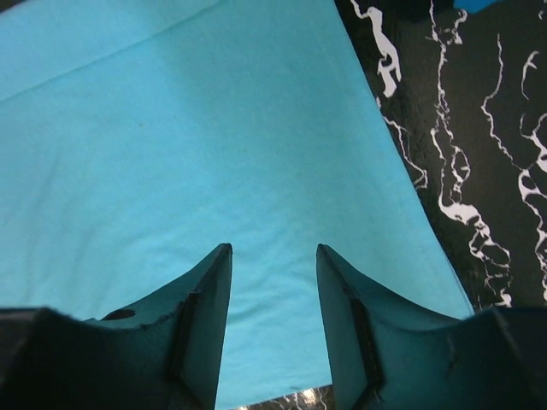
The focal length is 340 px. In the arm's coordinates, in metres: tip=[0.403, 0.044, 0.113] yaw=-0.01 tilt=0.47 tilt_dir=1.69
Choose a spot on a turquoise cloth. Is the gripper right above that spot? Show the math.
Turquoise cloth: at (169, 130)
Spot straight below the gripper: (283, 180)
Error right in the image: about -0.078 m
Error up in the image: about 0.036 m
Image right, in the arm's axes = (cos(yaw), sin(yaw)) = (cos(-0.01), sin(-0.01)) = (1.000, -0.010)
Image up, in the arm's axes = (-sin(yaw), cos(yaw)) = (0.010, 1.000)
Move = error right * image right + error up * image up = -0.078 * (1.000, -0.010) + 0.036 * (0.010, 1.000) = (-0.078, 0.037) m
New position = tip + move = (0.403, 0.044) + (-0.078, 0.037) = (0.325, 0.081) m
Length of the move = sqrt((-0.078)^2 + 0.037^2) = 0.086 m
Lined up (within 0.02 m)? 0.086 >= 0.02, so no
